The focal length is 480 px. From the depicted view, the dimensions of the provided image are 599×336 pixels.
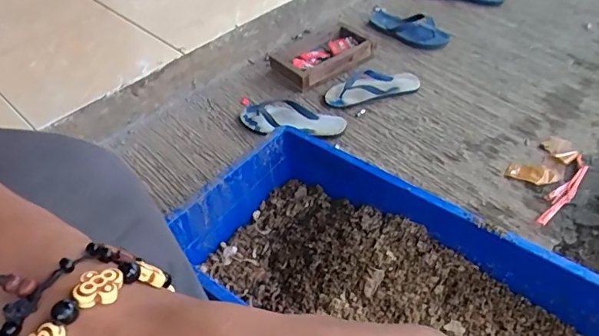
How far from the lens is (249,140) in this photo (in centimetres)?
115.7

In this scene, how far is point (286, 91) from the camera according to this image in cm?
127.9

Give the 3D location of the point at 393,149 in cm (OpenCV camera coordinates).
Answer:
(21.8, -4.4, 111.5)

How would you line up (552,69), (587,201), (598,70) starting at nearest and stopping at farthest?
(587,201), (598,70), (552,69)

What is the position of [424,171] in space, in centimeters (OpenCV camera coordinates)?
(27.5, 0.8, 106.2)

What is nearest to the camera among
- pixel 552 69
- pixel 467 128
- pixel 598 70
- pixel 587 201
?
pixel 587 201

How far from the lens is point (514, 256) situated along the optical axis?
0.69 metres

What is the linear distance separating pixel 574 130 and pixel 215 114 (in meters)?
0.88

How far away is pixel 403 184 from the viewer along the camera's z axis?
76.2 cm

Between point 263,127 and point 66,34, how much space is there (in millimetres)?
750

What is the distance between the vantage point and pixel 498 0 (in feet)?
5.00

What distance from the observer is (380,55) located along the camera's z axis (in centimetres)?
136.5

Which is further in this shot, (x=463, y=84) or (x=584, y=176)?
(x=463, y=84)

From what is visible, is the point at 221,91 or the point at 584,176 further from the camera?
the point at 221,91

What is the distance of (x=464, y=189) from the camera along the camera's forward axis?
1.02 meters

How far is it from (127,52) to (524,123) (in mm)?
1040

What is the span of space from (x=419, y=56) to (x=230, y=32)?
1.755ft

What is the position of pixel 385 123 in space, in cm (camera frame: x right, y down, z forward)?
(21.0, -10.7, 117.1)

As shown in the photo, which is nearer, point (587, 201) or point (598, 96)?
point (587, 201)

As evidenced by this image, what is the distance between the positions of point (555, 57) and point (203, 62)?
3.183 ft

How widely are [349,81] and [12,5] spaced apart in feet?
3.83

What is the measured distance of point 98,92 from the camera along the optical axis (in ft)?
3.83

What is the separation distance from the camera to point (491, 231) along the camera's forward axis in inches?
27.20
